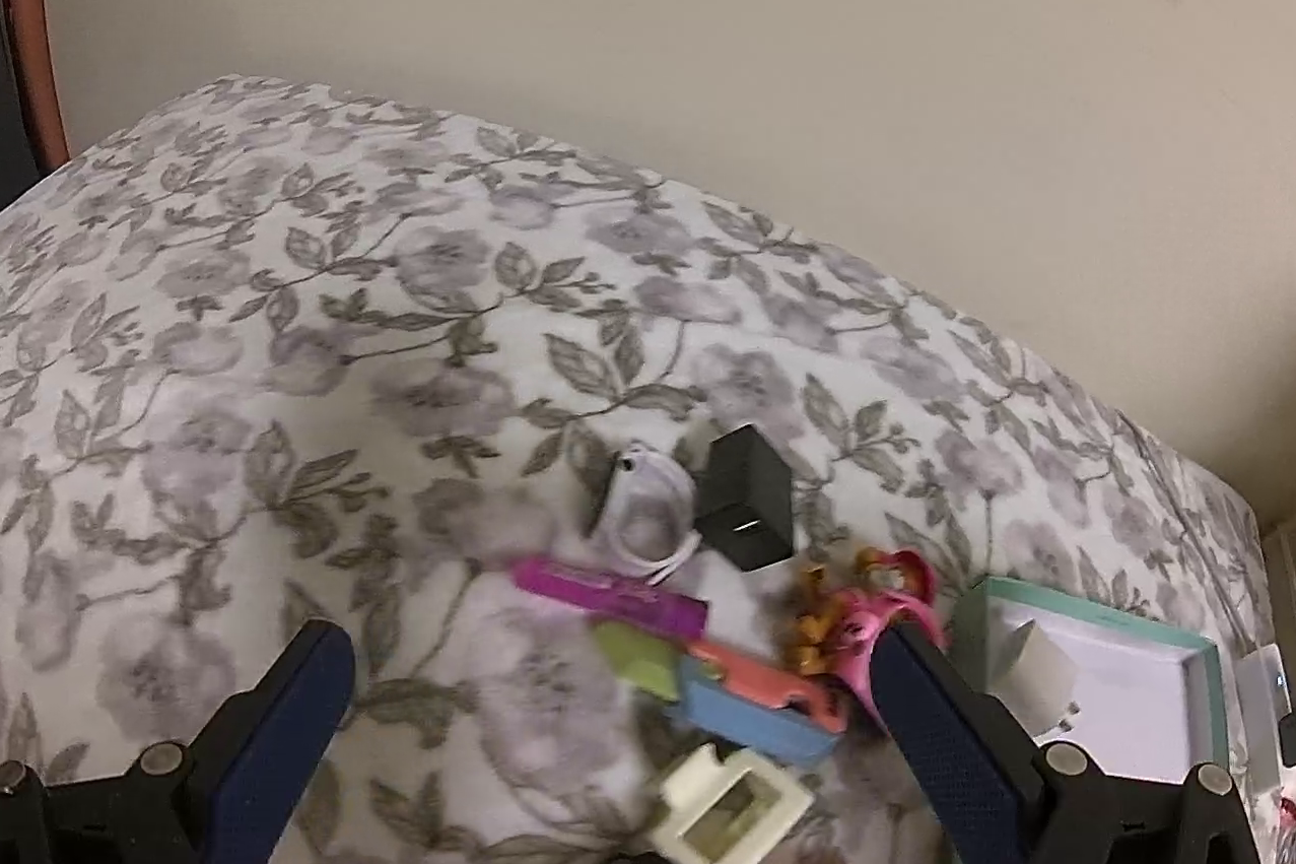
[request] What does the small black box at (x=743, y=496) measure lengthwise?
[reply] 64 mm
